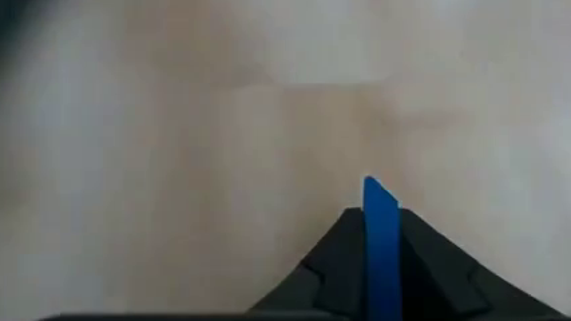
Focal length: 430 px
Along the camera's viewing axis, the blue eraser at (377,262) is 8cm out.
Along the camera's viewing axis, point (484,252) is 11cm out.
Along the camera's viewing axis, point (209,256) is 10cm out.
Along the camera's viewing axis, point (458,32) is 15cm out.
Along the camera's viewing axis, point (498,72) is 14cm out.
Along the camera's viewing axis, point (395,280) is 8cm out.
